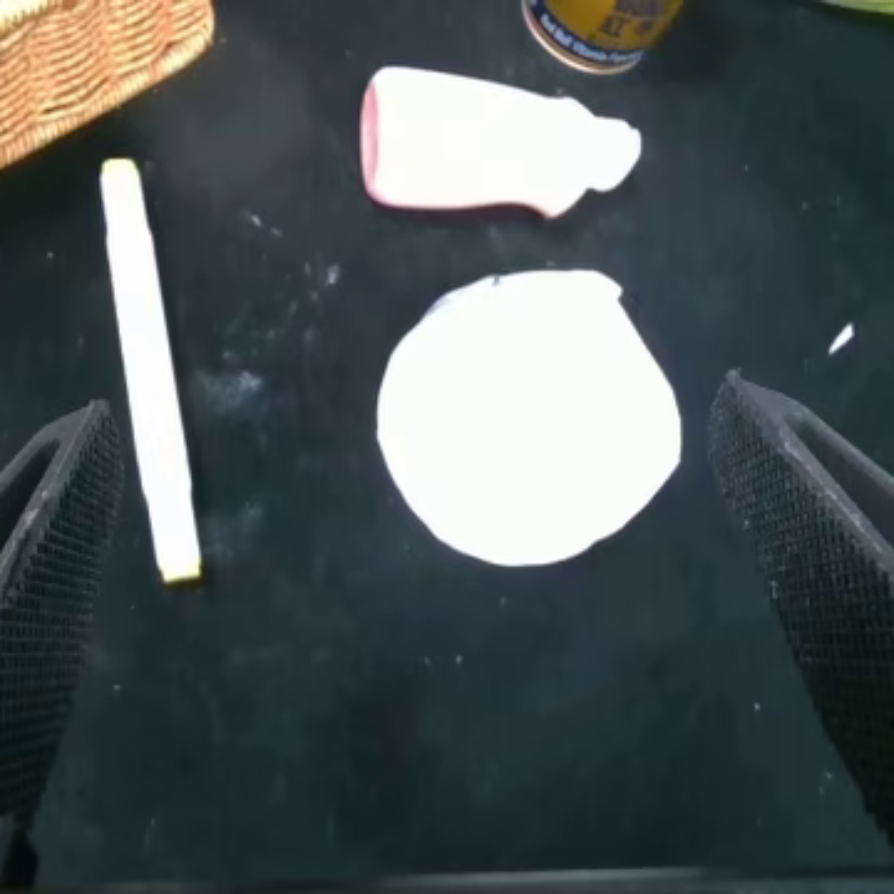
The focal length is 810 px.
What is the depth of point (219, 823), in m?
0.247
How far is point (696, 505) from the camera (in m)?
0.318
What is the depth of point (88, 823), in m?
0.239
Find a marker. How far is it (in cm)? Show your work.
Location: (147, 361)
Endpoints: (115, 158), (182, 583)
Apparent size = √((182 - 115)² + (583 - 158)²) = 430 px
Physical size ≈ 15.3 cm
Distance = focal length × physical size / apparent size = 810 × 15.3 / 430 = 28.8 cm
